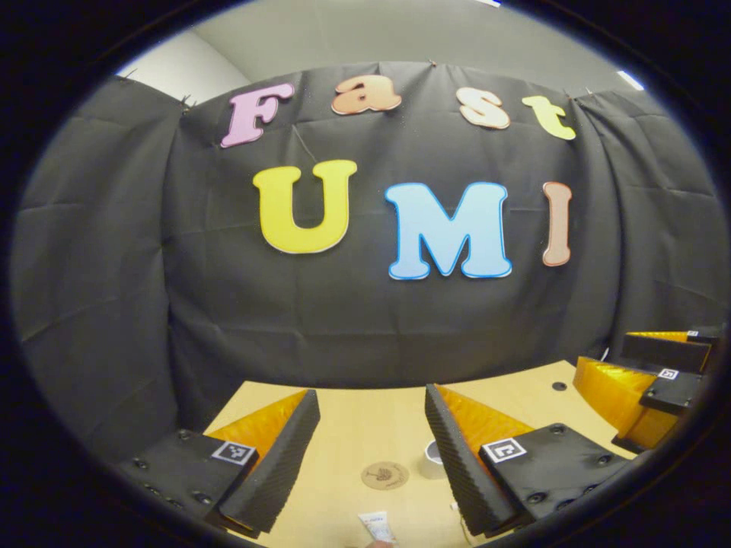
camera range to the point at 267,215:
0.612 m
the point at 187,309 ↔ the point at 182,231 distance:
0.295 m
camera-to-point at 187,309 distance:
0.658 m
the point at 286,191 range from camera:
0.604 m
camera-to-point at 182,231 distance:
0.623 m
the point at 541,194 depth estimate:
0.570 m
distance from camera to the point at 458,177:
0.574 m
